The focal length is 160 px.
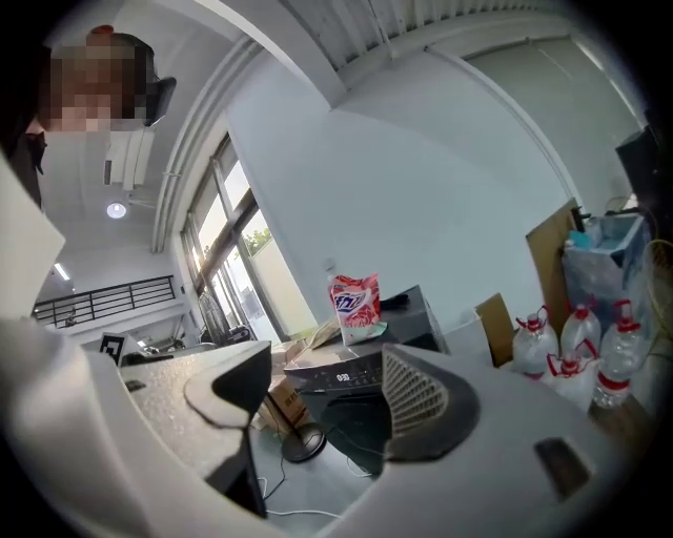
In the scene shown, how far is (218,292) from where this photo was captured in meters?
2.923

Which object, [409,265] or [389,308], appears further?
[409,265]

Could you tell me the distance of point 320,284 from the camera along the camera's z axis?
4.459 ft

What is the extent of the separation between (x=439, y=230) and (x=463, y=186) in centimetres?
34.4

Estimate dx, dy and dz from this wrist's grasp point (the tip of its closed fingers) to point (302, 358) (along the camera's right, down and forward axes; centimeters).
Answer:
(-11.3, 34.3, 53.3)

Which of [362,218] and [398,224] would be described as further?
[362,218]

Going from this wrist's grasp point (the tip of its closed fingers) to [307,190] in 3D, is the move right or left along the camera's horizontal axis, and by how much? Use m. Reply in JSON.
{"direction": "left", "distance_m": 0.184}

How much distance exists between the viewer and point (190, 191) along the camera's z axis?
9.387ft

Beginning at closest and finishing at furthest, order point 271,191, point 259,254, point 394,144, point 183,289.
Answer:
1. point 394,144
2. point 271,191
3. point 259,254
4. point 183,289

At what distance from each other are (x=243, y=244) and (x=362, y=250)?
196.0 cm

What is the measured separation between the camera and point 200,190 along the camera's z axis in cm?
294.3

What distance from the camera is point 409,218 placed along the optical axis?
97.8cm

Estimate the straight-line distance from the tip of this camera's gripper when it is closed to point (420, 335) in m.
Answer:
0.353

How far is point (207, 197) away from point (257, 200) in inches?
89.97

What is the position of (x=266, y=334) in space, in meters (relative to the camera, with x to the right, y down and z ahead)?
(-1.019, 1.068, 2.367)

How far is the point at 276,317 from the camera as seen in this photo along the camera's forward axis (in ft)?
7.113

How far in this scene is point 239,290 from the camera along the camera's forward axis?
8.322 feet

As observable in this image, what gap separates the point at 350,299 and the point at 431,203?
0.866 m

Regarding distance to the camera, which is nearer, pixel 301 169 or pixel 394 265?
pixel 394 265

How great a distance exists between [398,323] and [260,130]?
2.288 meters

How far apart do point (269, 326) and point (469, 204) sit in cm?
267.4

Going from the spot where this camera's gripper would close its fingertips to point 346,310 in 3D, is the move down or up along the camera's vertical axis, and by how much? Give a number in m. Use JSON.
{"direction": "down", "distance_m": 0.094}

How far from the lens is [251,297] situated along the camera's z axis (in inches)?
93.13

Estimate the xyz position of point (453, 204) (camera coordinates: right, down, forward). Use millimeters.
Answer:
(798, -414, 835)

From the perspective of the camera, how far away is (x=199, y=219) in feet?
9.975

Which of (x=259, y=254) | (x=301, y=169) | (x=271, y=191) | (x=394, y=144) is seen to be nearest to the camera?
(x=394, y=144)

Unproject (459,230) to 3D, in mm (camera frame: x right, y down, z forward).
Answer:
(829, -244, 846)
